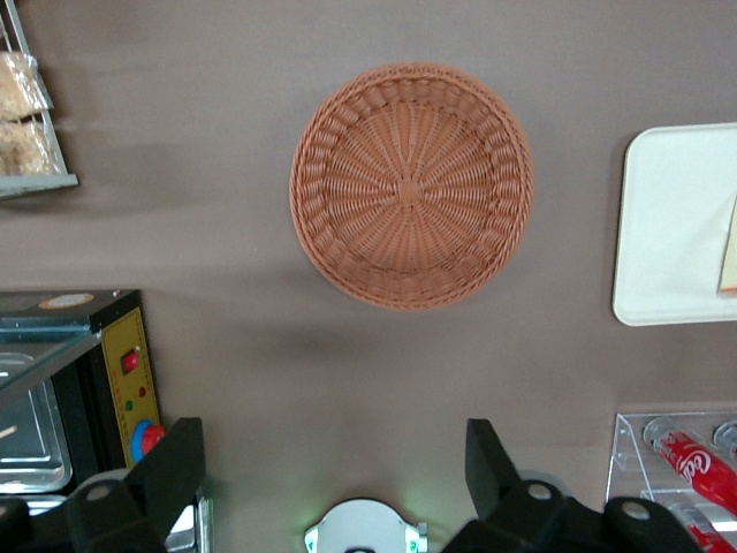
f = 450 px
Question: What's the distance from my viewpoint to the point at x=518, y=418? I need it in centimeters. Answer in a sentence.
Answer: Looking through the camera, the point at x=518, y=418 is about 68.1 centimeters away.

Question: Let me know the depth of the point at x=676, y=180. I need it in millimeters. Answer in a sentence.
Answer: The point at x=676, y=180 appears at a camera distance of 581 millimeters.

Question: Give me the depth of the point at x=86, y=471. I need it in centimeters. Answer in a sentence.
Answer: From the viewpoint of this photo, the point at x=86, y=471 is 57.4 centimeters away.

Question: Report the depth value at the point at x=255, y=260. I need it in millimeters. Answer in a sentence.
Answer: Seen from the camera, the point at x=255, y=260 lies at a depth of 618 millimeters.

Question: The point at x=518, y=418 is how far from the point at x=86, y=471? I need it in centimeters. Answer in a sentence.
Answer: The vector from the point at x=86, y=471 to the point at x=518, y=418 has a length of 60.4 centimeters.

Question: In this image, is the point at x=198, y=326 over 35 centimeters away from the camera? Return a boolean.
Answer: True

